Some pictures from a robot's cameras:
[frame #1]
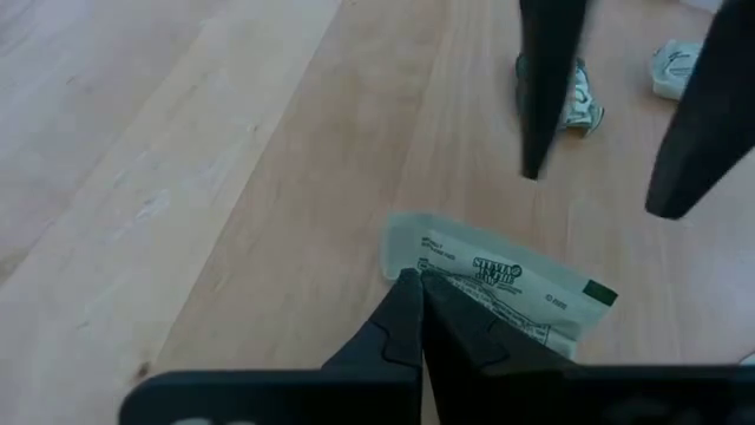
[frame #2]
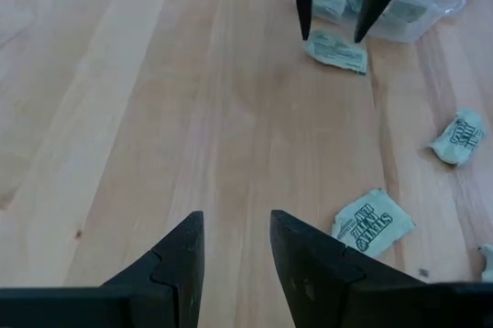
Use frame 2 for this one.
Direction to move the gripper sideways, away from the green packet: left.
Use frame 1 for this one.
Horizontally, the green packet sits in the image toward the right.
